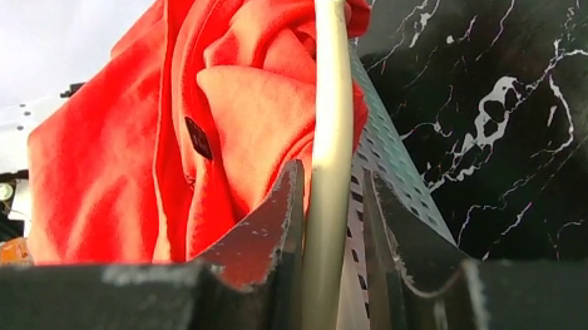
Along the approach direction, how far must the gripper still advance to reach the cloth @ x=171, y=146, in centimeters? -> 5.8
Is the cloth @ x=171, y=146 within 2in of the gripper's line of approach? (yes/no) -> No.
